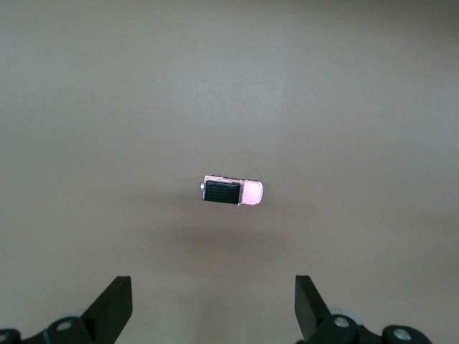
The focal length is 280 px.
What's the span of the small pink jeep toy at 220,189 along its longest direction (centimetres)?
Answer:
approx. 13.1 cm
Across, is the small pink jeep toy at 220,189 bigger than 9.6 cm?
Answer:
no
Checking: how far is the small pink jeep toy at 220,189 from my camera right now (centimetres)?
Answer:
approx. 56.9 cm
